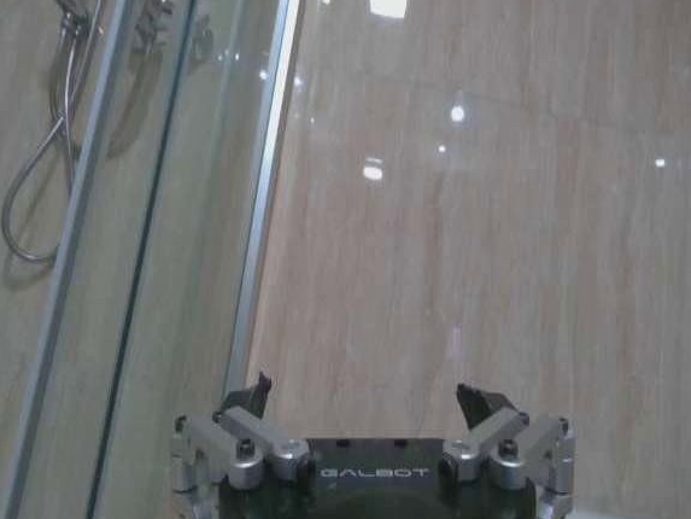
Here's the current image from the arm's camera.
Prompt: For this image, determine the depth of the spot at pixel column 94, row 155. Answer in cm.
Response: The spot at pixel column 94, row 155 sits about 38.4cm away.

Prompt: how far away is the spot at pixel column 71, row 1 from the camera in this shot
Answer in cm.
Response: I'd estimate 83.4cm.

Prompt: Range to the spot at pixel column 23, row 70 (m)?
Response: It's 0.899m away.

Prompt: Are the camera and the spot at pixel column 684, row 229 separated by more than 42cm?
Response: yes

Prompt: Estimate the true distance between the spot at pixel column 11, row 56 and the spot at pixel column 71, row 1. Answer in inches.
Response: Roughly 8.2in in a straight line.

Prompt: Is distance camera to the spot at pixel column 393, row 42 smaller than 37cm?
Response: no

